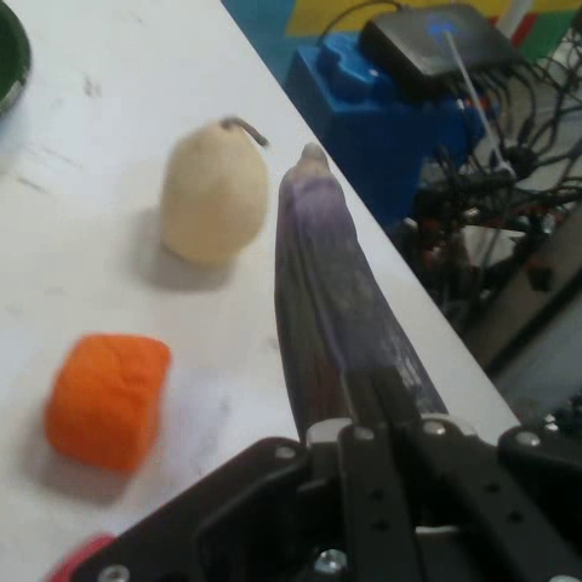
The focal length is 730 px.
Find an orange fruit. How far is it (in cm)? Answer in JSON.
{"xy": [107, 400], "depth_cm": 32.1}
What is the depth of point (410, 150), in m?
1.128
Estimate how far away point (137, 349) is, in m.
0.341
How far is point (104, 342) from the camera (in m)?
0.341
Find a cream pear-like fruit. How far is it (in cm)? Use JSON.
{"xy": [214, 194], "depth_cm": 39.7}
